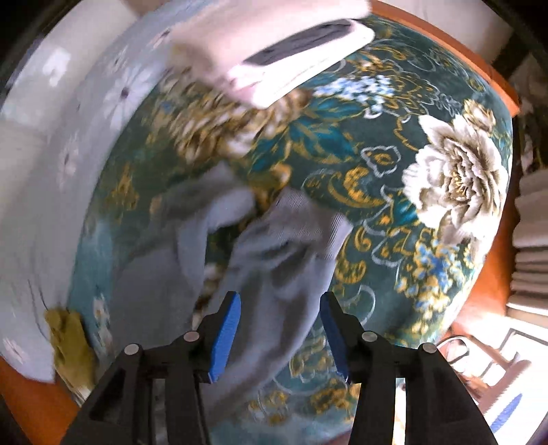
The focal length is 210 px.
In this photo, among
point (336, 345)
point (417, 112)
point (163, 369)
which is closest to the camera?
point (163, 369)

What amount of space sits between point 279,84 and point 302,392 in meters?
0.474

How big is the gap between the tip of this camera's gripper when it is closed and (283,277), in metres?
0.121

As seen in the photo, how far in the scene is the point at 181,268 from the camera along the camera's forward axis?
0.941ft

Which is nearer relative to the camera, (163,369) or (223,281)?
(163,369)

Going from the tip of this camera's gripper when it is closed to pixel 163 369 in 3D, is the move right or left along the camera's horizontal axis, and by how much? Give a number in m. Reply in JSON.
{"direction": "left", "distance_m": 0.044}

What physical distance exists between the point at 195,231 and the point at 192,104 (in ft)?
0.860

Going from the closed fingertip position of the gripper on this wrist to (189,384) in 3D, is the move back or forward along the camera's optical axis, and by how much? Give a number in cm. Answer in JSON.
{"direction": "back", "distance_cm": 7.9}

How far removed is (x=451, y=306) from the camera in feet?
0.701

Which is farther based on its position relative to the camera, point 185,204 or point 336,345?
point 185,204

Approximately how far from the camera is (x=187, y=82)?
1.090ft

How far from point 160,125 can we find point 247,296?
1.222ft

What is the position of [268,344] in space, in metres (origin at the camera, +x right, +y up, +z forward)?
(-0.011, -0.139, 0.254)

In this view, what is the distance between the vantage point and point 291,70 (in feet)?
0.831

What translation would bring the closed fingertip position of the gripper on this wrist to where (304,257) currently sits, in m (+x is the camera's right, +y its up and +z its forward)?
(0.032, 0.016, 0.114)

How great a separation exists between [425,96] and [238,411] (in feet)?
2.083

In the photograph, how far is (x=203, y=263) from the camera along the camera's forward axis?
0.274m

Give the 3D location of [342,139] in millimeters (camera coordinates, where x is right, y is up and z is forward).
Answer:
(91, 140, 258)

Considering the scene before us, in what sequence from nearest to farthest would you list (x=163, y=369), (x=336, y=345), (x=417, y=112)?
(x=163, y=369) < (x=336, y=345) < (x=417, y=112)

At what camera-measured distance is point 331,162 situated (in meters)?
0.258

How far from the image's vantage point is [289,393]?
257 mm

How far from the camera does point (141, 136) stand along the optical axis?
1.127 feet

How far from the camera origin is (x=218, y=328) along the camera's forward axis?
0.083 metres

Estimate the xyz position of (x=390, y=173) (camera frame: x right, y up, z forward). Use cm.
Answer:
(15.3, 8.9, 24.1)

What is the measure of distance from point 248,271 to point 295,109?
0.809 feet

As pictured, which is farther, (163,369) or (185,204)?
(185,204)

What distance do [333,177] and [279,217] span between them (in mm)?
90
